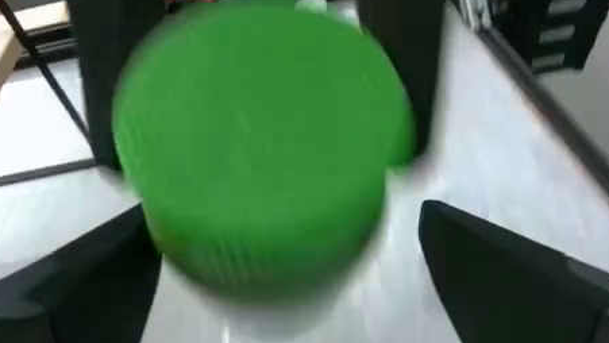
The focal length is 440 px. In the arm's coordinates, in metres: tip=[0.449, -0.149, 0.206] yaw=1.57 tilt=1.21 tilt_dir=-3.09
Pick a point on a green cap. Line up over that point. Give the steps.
Green cap: pixel (262, 145)
Where the gripper would land: (295, 218)
Error right in the picture ≈ -0.002 m
Error up in the picture ≈ -0.025 m (as if seen from straight overhead; perspective puts the point's pixel above the landing spot)
Picture right, in the arm's axes = (cos(yaw), sin(yaw)) = (cos(1.57), sin(1.57)) = (0.001, 1.000)
Picture up, in the arm's axes = (-sin(yaw), cos(yaw)) = (-1.000, 0.001)
Move = error right × picture right + error up × picture up = -0.002 × (0.001, 1.000) + (-0.025) × (-1.000, 0.001) = (0.025, -0.002) m
Goal = tip + move = (0.449, -0.149) + (0.025, -0.002) = (0.474, -0.151) m
Distance to move = √(0.025² + (-0.002)²) = 0.025 m
Lined up to begin with (within 0.02 m)? 0.025 ≥ 0.02, so no
